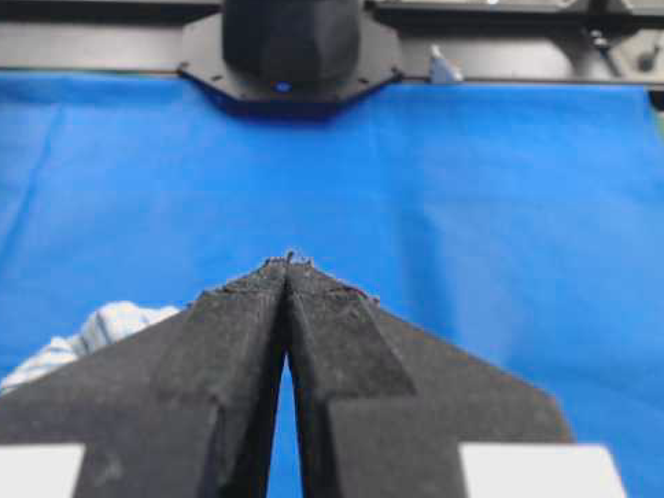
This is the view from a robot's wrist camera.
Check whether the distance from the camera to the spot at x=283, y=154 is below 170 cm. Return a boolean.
True
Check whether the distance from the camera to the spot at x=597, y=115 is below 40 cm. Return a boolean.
False
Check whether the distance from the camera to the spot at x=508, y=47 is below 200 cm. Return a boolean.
True
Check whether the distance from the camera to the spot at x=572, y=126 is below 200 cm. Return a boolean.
True
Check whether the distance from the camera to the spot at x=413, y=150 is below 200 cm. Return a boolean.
True
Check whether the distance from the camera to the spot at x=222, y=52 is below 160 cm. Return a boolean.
True
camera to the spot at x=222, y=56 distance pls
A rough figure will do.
Depth: 78 cm.
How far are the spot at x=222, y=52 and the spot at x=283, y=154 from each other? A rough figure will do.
~14 cm
